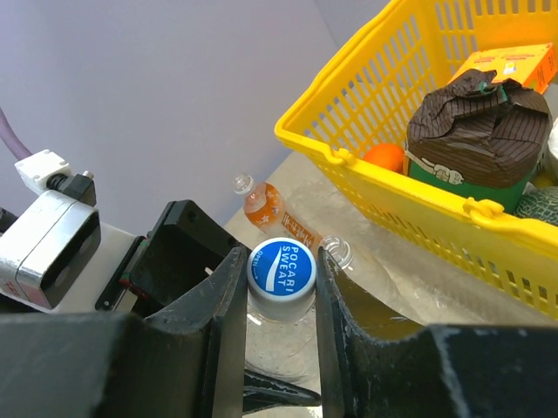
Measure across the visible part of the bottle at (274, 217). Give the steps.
Physical span ≈ 5.6 cm
Endpoints: (262, 230), (288, 204)
Apparent span = sqrt((288 - 262)^2 + (230 - 204)^2) = 37 px
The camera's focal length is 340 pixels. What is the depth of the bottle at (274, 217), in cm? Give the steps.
Depth = focal length * physical span / apparent span = 340 * 5.6 / 37 = 51.5 cm
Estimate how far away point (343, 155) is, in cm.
34.2
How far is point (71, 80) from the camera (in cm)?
57.3
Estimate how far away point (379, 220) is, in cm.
53.1
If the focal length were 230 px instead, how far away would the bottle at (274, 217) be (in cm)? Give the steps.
Depth = focal length * physical span / apparent span = 230 * 5.6 / 37 = 34.8 cm
